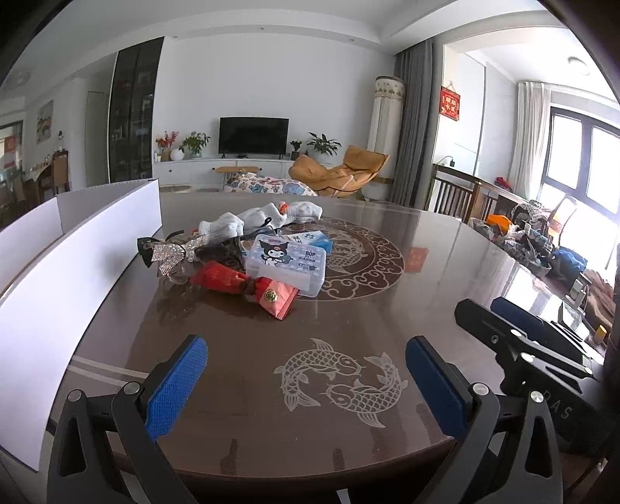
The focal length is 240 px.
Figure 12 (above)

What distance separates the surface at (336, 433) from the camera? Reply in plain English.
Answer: Estimated at 146 mm.
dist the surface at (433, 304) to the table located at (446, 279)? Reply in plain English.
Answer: It's about 96 mm.
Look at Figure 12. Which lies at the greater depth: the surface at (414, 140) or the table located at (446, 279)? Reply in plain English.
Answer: Probably the surface at (414, 140).
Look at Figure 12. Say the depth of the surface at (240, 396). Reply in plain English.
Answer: That's 167 mm.
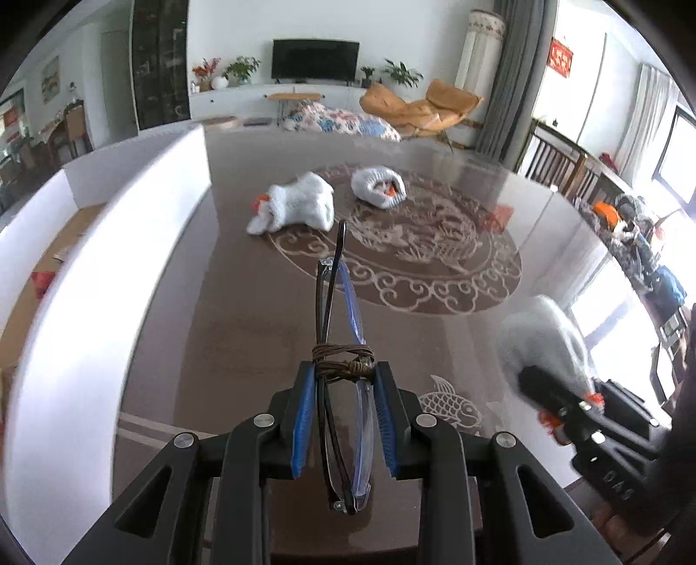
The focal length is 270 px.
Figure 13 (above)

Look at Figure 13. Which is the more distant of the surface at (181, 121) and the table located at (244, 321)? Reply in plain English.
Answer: The surface at (181, 121), I'd say.
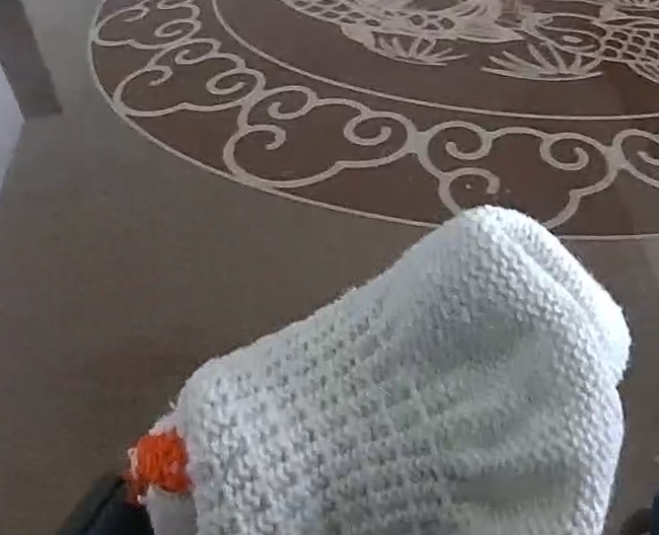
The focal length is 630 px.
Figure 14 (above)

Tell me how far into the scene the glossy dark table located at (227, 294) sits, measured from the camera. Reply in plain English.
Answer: The depth is 157 mm.
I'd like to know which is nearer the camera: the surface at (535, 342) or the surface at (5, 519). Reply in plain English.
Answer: The closer one is the surface at (535, 342).
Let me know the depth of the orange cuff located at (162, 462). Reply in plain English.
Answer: Roughly 95 mm.
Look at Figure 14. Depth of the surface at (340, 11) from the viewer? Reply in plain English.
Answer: Its depth is about 242 mm.
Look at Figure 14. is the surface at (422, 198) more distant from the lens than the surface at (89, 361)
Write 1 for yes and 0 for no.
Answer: 1
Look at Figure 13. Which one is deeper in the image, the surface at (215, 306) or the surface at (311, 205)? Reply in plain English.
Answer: The surface at (311, 205) sits farther back.
